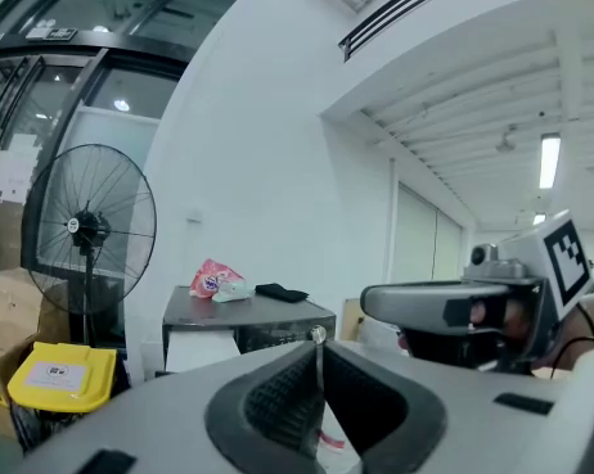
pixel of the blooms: Not found
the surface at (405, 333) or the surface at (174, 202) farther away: The surface at (174, 202)
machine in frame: True
